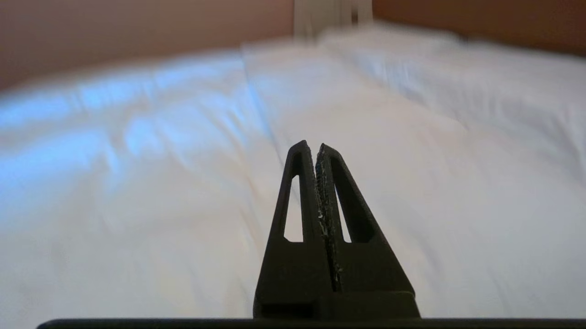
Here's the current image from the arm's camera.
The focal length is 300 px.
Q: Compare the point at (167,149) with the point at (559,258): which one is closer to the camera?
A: the point at (559,258)
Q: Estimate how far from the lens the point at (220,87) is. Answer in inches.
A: 39.9 inches
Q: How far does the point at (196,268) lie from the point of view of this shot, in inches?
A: 14.9 inches
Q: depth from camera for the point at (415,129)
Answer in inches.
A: 23.7 inches
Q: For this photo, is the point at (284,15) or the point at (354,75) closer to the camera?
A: the point at (354,75)
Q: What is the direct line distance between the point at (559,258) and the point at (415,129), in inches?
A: 12.9 inches
